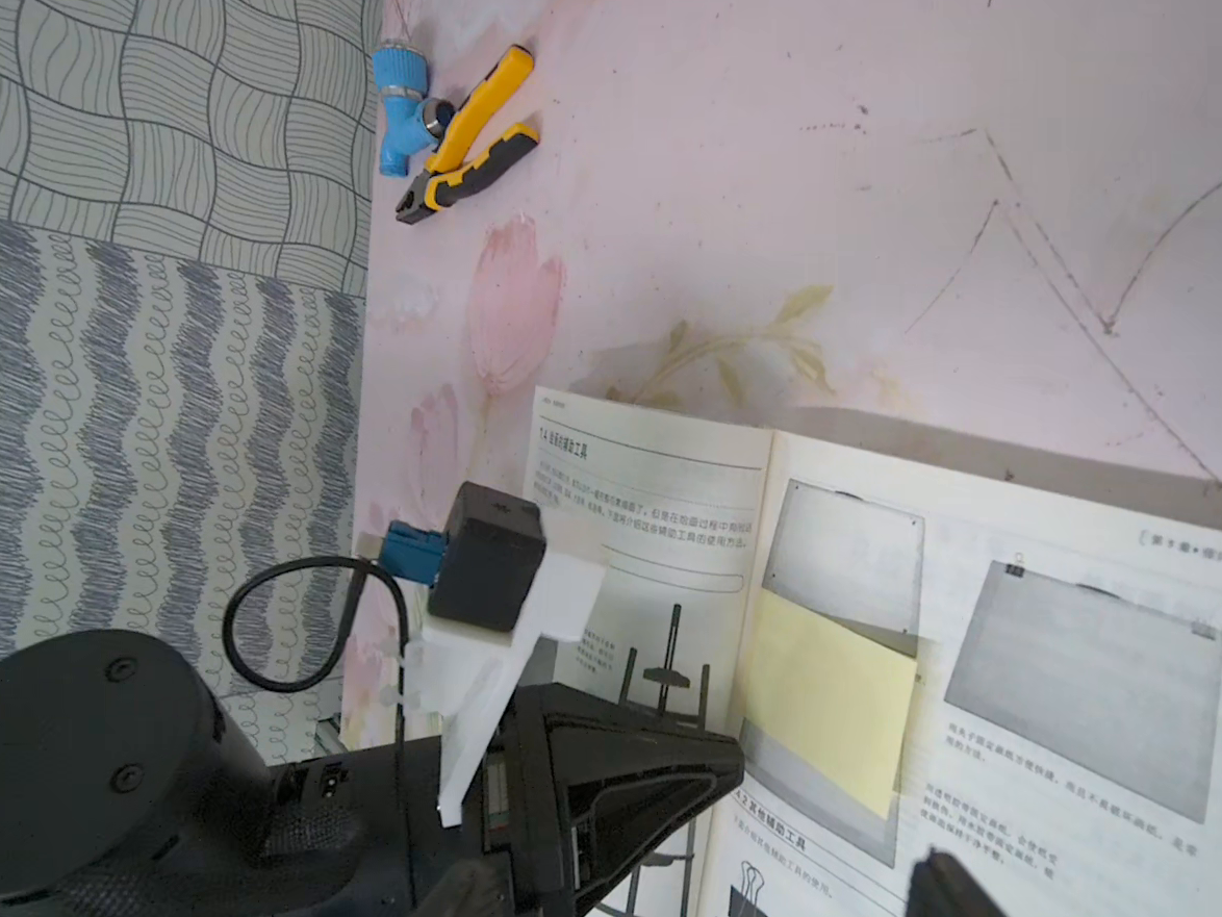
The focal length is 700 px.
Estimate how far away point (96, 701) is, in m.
0.168
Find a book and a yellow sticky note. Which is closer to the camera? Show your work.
Book: at (1027, 680), depth ≈ 21.4 cm
Yellow sticky note: at (825, 688), depth ≈ 26.0 cm
Depths: 21.4 < 26.0
Answer: book
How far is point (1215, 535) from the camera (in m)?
0.187
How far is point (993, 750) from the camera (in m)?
0.221
